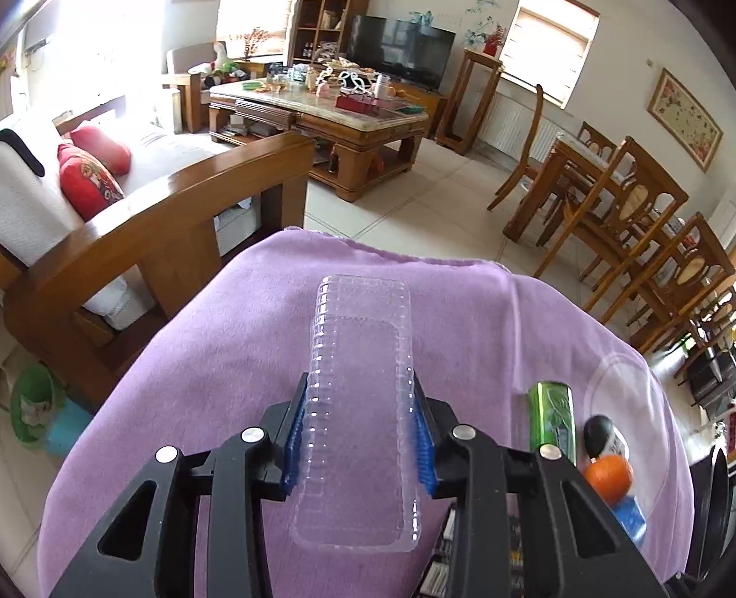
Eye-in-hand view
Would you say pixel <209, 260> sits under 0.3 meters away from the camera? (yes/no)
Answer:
no
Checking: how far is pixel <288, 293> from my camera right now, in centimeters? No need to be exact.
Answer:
Around 17 centimeters.
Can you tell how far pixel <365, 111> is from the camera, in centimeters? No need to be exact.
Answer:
Roughly 131 centimeters from the viewpoint.
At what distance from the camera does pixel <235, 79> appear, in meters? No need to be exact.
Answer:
The camera is 1.88 meters from pixel <235, 79>.
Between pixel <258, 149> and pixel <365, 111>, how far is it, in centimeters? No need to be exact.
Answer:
Looks like 96 centimeters.
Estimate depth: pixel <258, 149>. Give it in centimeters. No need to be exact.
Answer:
62 centimeters.
